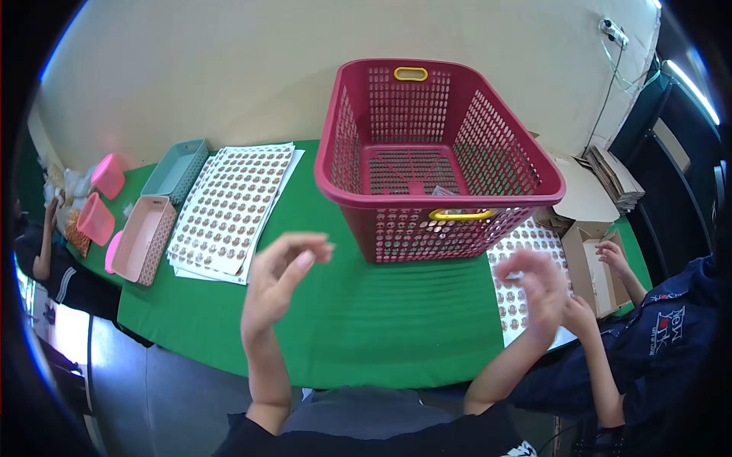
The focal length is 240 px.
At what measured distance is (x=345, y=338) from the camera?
467mm

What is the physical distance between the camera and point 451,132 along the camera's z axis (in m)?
0.75

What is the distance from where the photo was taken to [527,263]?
0.19 m

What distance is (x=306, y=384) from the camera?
1.324ft

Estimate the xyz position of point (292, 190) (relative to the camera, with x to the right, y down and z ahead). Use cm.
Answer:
(-24.6, -9.6, 69.3)

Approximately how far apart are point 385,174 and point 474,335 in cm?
53.1

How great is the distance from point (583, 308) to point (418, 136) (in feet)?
2.44

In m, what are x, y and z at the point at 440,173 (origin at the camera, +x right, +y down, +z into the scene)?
(0.222, -0.154, 0.732)

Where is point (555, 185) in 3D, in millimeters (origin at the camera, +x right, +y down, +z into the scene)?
(326, -63, 318)

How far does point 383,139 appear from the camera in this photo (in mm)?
799

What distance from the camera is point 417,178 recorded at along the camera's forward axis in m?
0.72

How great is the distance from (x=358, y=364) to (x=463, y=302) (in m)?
0.29

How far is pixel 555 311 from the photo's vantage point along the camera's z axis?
163 mm

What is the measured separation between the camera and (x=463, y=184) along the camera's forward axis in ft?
2.28

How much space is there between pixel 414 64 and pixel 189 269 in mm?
909

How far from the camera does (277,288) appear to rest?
0.19 meters

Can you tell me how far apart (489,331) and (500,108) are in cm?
56.8
